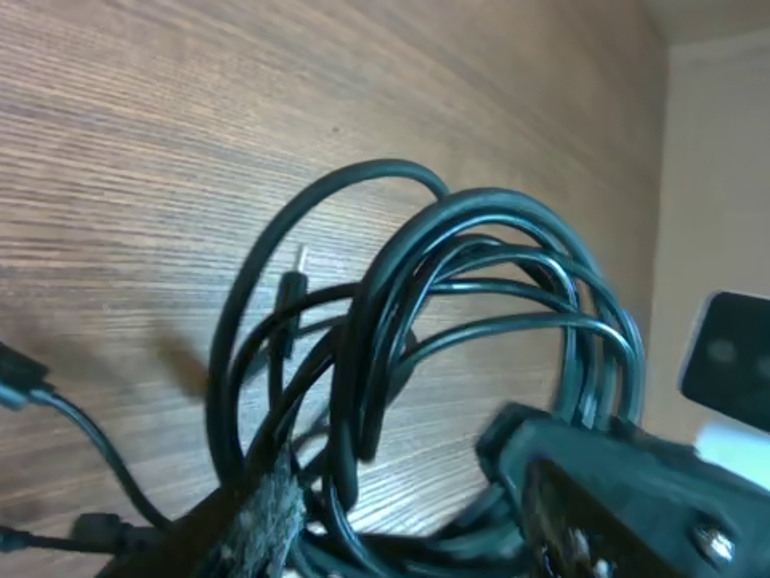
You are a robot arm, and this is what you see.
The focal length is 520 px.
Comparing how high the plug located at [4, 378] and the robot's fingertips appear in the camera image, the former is higher.
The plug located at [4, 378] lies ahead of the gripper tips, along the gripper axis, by 0.073 meters.
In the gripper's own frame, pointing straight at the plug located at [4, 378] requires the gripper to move down.
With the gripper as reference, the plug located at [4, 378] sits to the left.
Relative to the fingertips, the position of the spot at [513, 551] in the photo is lower.
